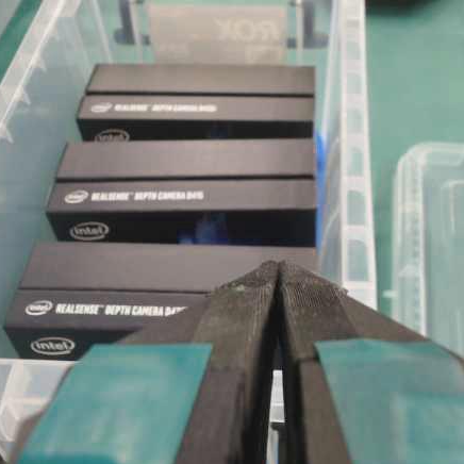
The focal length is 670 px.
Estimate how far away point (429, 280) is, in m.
0.455
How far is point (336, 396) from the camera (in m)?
0.079
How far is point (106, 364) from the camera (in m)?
0.085
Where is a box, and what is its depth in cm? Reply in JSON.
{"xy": [237, 192], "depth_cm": 36.0}
